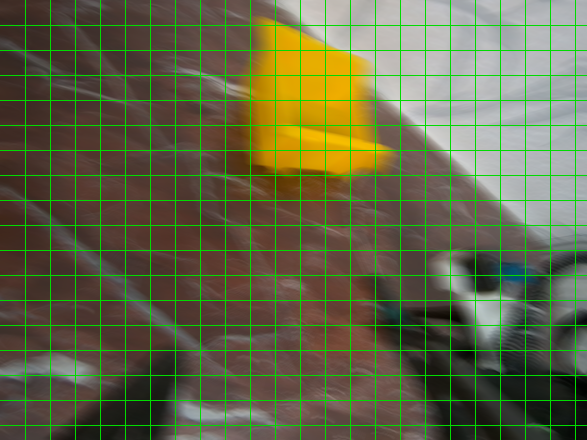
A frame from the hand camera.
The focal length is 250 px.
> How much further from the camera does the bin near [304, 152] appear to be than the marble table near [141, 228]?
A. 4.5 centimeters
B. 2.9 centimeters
A
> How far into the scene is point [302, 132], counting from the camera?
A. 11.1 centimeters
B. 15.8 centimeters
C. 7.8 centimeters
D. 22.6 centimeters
D
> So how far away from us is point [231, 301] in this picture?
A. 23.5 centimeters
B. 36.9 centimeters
A
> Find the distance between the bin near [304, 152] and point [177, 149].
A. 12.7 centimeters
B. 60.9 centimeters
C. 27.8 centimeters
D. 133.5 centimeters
A
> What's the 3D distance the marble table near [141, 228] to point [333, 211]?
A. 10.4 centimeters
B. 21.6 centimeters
B
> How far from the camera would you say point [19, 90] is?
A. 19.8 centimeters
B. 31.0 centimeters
A
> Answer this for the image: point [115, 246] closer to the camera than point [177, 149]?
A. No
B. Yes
B
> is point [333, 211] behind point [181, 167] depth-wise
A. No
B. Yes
B
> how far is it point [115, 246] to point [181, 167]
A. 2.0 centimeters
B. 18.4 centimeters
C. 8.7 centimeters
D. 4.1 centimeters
C
